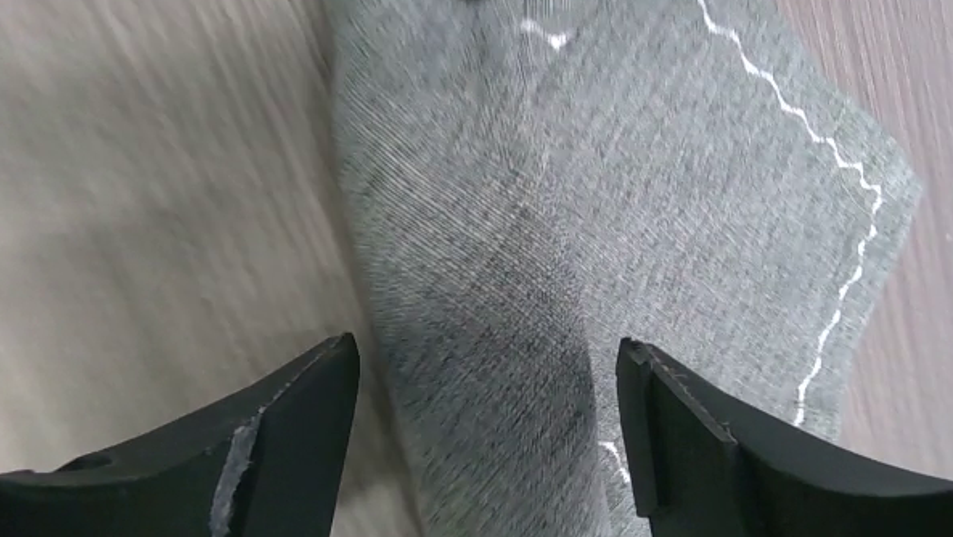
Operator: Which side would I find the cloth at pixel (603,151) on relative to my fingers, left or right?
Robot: right
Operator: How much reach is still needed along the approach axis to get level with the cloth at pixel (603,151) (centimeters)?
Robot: approx. 7.6 cm
